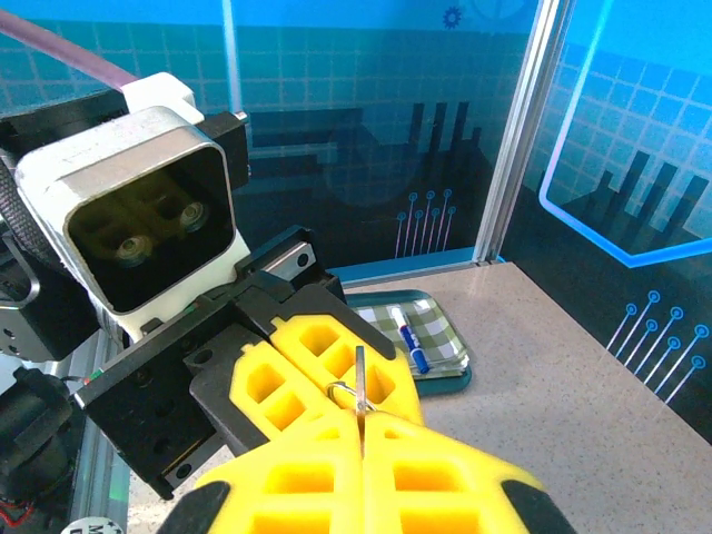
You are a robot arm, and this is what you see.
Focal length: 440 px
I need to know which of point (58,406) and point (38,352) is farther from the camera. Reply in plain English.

Comparing point (38,352) and point (58,406), the more distant object is point (58,406).

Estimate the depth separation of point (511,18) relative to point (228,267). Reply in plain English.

The depth gap between point (228,267) and the farther point (511,18) is 51.9 cm.

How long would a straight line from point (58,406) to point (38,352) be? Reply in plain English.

Measured point to point, point (58,406) and point (38,352) are 23.9 cm apart.

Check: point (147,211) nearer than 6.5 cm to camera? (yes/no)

No

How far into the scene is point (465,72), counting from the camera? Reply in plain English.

In this image, the depth of point (465,72) is roughly 71.2 cm.

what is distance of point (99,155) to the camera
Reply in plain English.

From the lens, point (99,155) is about 9.9 cm away.

